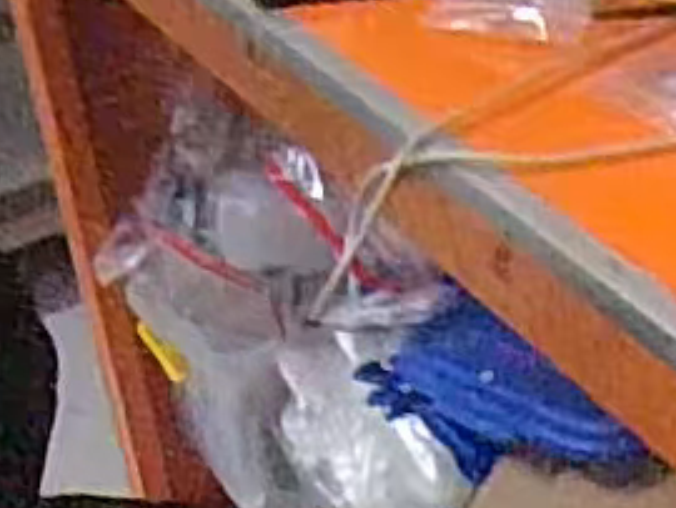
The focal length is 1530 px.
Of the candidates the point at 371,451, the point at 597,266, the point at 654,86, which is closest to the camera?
the point at 597,266

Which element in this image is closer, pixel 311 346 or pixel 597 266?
pixel 597 266

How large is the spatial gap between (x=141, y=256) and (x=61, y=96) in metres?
0.17

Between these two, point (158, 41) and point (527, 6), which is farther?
point (158, 41)

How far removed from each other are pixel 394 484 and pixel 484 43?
57.8 cm

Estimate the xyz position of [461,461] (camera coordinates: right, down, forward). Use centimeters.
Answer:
(9.5, 15.8, 115.6)

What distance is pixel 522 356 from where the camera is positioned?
109.1cm

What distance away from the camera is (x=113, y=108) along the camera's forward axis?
1.39m

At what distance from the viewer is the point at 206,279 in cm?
141.6

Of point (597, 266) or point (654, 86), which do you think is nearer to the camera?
point (597, 266)

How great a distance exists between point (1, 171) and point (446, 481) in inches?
44.32

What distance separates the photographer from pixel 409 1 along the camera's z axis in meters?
0.82

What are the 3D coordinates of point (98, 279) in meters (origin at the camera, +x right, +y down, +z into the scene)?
(-0.235, 0.025, 1.503)

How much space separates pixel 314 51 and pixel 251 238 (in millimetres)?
591

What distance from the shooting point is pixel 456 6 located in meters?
0.81

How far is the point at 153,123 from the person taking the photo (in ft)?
4.55

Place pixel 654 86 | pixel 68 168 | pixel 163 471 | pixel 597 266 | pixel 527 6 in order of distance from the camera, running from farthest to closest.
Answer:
pixel 163 471, pixel 68 168, pixel 527 6, pixel 654 86, pixel 597 266

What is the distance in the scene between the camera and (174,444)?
162.0 cm

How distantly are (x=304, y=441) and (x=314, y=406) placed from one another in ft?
0.11

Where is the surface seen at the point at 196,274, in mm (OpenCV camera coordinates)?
(-131, 19, 1419)

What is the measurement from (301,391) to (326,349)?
0.144 ft

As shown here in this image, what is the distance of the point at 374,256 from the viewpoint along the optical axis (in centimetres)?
126.8

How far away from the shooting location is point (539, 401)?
1081 mm
